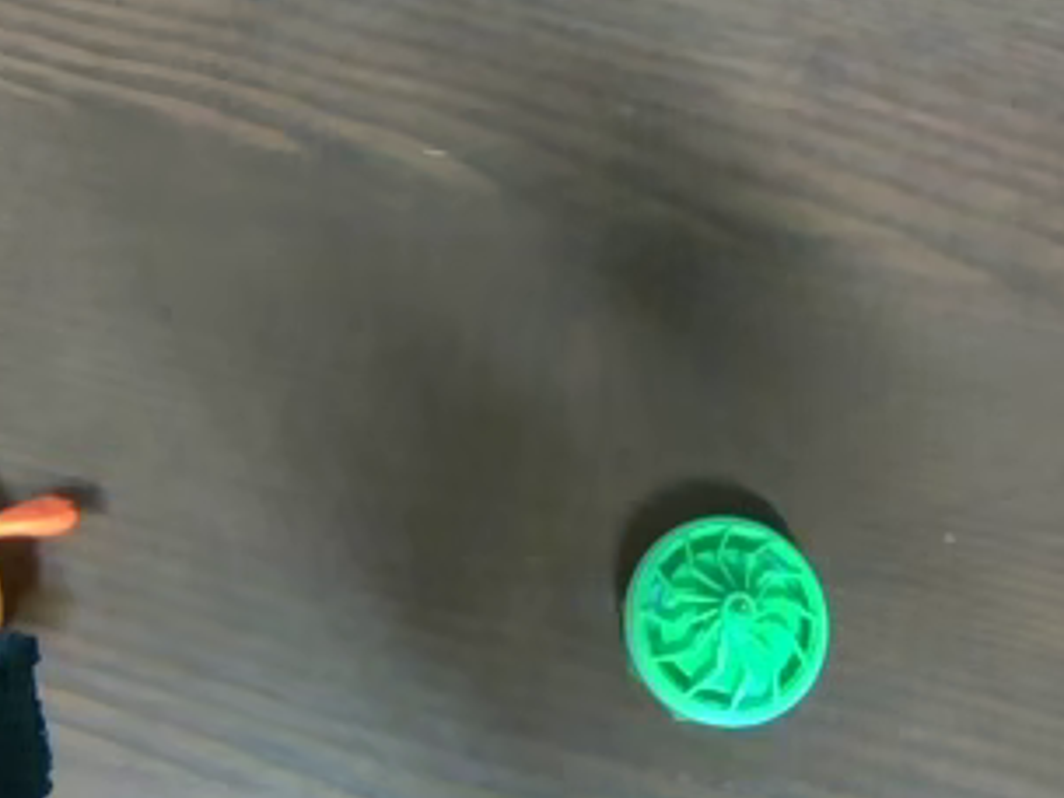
The physical width of the green ball near (722, 593) comes out to five centimetres.
